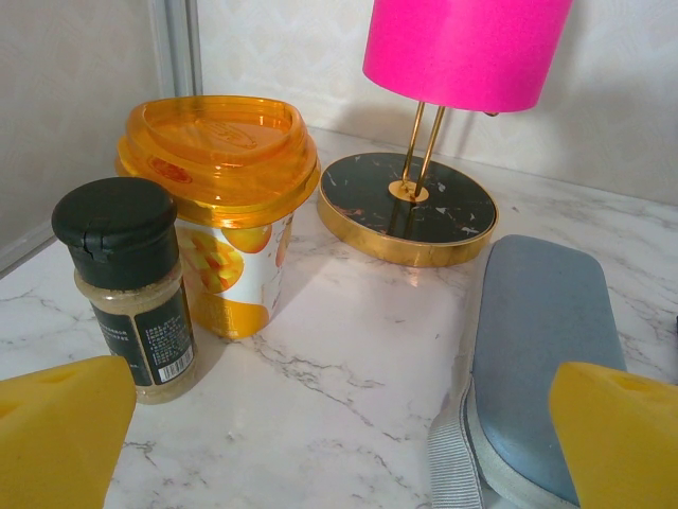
distance from camera to point x=211, y=425:
196 millimetres
distance between point x=535, y=253 and point x=211, y=425:
218 millimetres
camera-to-point x=41, y=203 distance:
339 millimetres
point x=506, y=20 vs point x=432, y=301 nearer camera:
Point x=506, y=20
shallower of point x=535, y=253 and point x=397, y=229:
Point x=535, y=253
point x=391, y=239 to point x=397, y=229 dist:
13 millimetres
